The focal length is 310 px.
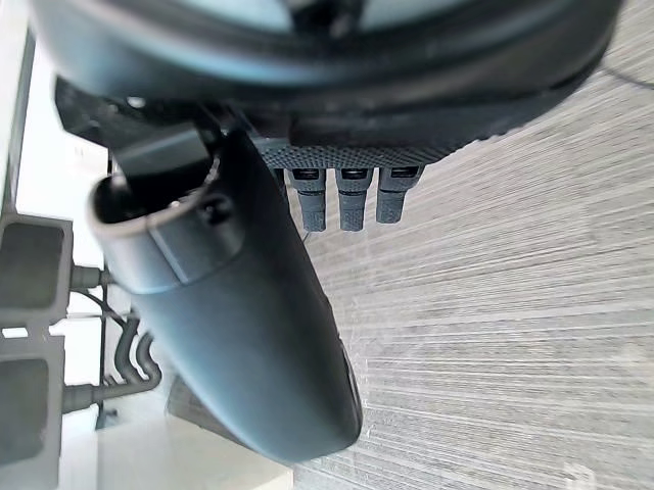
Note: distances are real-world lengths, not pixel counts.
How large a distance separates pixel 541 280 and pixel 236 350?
1.982 feet

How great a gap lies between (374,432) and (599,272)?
57.6 centimetres

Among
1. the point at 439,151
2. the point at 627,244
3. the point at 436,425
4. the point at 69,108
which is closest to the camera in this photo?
the point at 69,108

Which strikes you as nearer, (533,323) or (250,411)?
(250,411)

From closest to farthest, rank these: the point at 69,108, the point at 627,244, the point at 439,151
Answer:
the point at 69,108 < the point at 439,151 < the point at 627,244

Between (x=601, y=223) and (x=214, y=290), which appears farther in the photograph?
(x=601, y=223)

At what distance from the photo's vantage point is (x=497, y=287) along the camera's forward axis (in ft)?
1.873

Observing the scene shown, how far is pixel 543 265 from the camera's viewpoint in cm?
52.2

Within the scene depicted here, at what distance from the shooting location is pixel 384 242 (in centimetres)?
75.0

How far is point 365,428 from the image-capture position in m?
0.761

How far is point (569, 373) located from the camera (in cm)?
49.0

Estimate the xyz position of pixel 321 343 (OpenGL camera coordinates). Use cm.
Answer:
(-0.2, -1.9, -6.3)

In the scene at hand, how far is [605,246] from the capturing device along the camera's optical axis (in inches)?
18.41

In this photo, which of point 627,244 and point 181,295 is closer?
point 181,295

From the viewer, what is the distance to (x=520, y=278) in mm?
545

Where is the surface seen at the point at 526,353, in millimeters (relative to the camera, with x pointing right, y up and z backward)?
(343, -182, -533)

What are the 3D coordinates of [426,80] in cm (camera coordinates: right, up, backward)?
(1.5, 2.5, -4.6)

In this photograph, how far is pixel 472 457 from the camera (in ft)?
1.907

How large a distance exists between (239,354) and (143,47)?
0.047 meters

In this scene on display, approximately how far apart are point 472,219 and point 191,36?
0.644 m

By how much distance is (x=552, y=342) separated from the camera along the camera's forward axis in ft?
1.670

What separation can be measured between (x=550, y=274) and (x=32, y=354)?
107.5 cm

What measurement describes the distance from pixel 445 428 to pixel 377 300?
29.5cm
